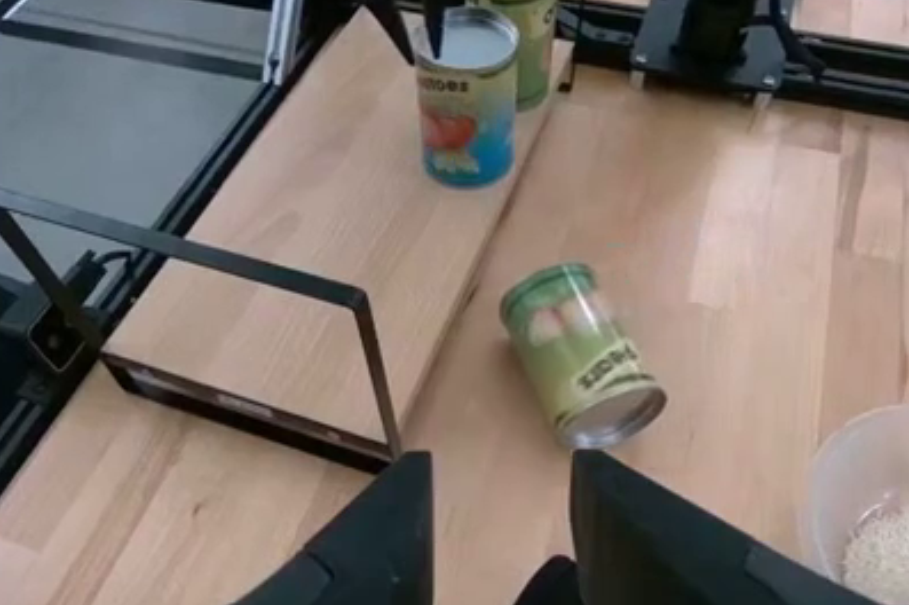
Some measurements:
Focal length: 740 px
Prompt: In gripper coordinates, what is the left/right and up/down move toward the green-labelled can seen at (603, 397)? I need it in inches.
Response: Move the gripper 3.2 in to the right and 4.2 in down.

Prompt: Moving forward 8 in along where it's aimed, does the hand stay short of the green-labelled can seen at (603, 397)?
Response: yes

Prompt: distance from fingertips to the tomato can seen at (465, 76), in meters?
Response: I'd put it at 0.397 m.

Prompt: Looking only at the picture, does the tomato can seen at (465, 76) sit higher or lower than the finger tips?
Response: The tomato can seen at (465, 76) is higher in the picture.

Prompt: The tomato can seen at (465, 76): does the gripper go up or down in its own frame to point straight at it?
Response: For pointing at the tomato can seen at (465, 76), the required vertical shift in the tool frame is up.

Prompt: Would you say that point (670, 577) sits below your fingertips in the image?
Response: Yes.

